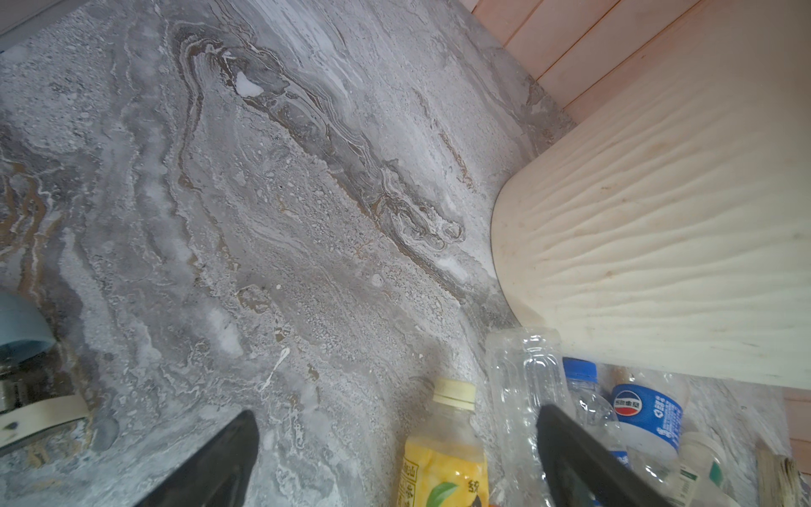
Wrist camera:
Relative to the gripper, the yellow tea bottle seen at 442,461 is on the right.
If the robot picked up the bin seen at 658,220, it would carry it to the yellow tea bottle seen at 442,461 by moving it to the left in the frame.
Gripper direction (vertical, image) to get closer to the yellow tea bottle seen at 442,461: down.
Sliding the bin seen at 658,220 over to the yellow tea bottle seen at 442,461 would move it in the image in this vertical direction: down.
